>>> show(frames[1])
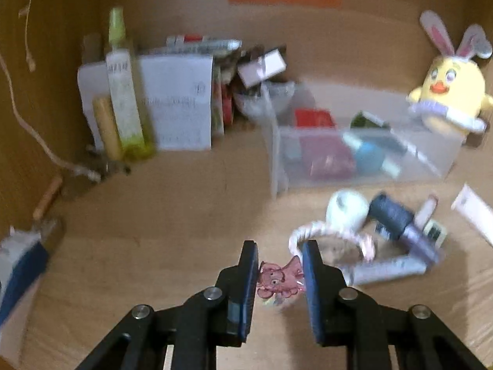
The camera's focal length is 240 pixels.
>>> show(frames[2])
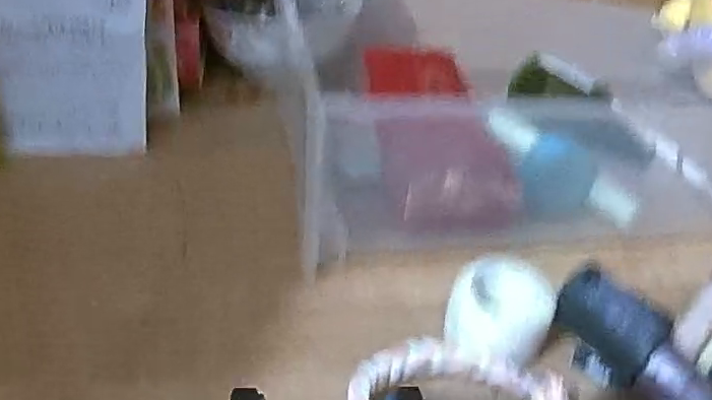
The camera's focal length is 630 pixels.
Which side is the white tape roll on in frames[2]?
right
